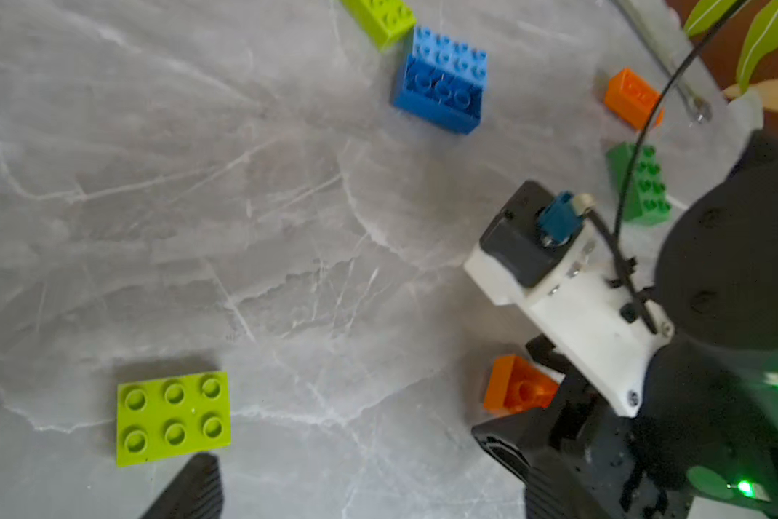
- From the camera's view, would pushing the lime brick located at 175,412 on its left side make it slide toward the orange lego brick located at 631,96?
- yes
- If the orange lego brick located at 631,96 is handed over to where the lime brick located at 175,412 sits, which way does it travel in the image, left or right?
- left
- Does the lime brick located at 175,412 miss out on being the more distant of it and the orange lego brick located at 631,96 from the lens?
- yes
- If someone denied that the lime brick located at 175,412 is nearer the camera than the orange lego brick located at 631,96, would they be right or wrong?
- wrong
